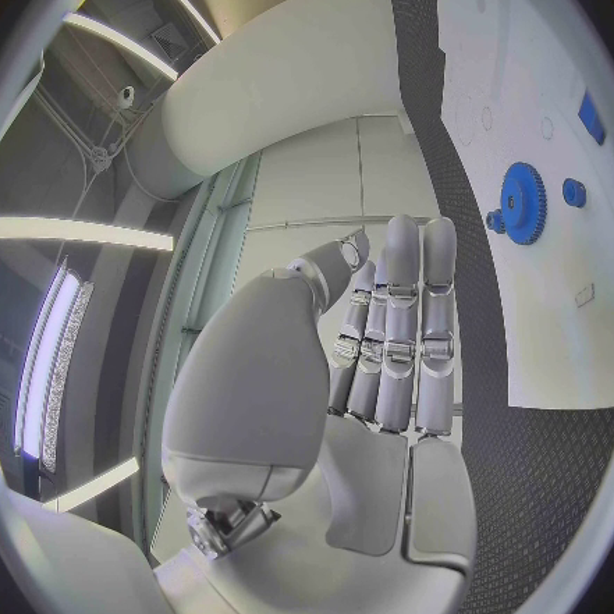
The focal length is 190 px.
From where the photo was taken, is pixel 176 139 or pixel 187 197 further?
pixel 187 197

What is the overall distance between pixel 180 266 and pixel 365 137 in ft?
6.843

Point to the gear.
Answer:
[524, 194]

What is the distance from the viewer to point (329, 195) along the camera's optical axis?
123.3cm

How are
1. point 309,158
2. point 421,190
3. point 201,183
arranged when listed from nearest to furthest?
point 421,190 → point 309,158 → point 201,183

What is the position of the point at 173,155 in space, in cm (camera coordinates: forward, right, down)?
(123.8, -119.3, -108.1)

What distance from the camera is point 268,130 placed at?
3.785 feet

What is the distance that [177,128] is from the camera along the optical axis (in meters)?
1.045

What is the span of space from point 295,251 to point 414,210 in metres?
0.800

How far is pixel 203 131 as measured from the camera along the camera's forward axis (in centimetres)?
110.8

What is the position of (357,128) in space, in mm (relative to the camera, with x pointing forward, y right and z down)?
(1361, 442, -1265)

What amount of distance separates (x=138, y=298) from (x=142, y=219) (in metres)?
0.701

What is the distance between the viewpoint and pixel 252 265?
4.111ft

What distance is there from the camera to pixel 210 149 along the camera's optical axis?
4.147 ft

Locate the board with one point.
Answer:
[556,319]

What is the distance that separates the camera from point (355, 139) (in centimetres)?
132.2

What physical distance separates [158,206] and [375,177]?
2.236 metres

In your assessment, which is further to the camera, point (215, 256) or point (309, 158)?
point (215, 256)

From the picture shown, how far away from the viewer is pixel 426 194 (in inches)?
40.99
